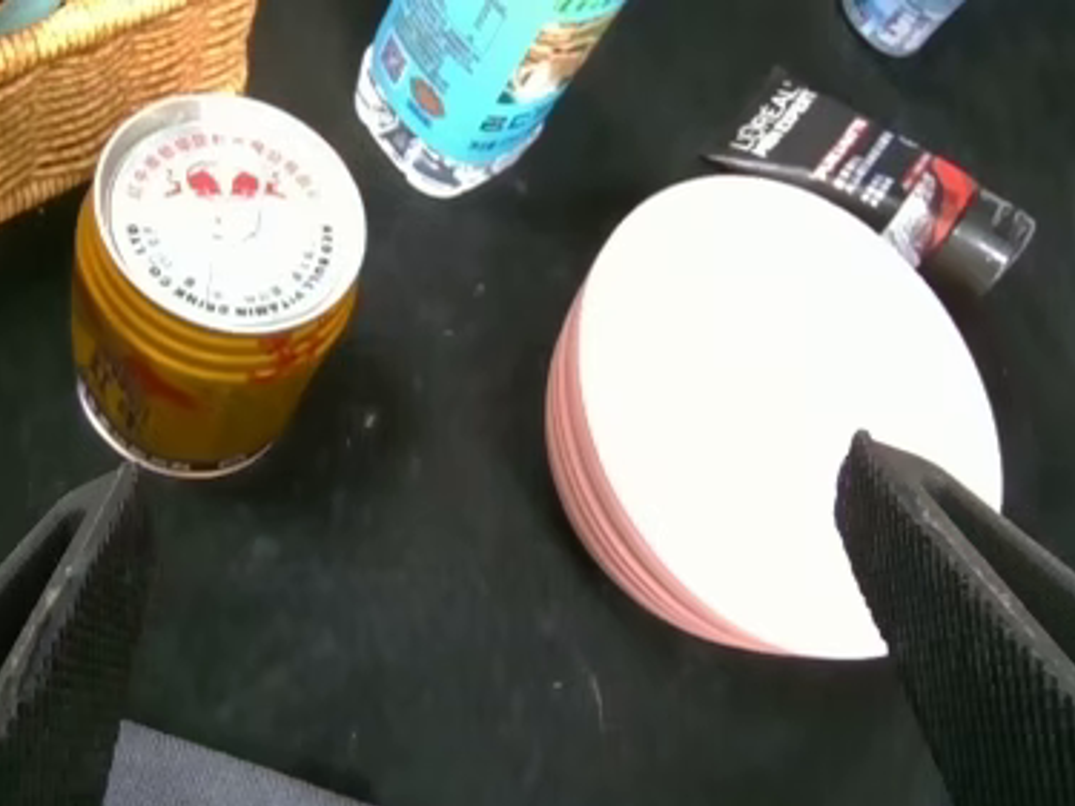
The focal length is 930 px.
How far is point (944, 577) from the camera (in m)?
0.096
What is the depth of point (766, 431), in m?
0.273
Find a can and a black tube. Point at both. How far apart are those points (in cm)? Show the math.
Can: at (225, 228), depth ≈ 19.8 cm
Black tube: at (804, 141), depth ≈ 37.8 cm
Gap in the image plane ≈ 21.9 cm
Depth gap = 37.8 - 19.8 = 18.0 cm
Total distance = √(gap in the image plane² + depth gap²) = √(21.9² + 18.0²) = 28.3 cm
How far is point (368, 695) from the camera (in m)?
0.271
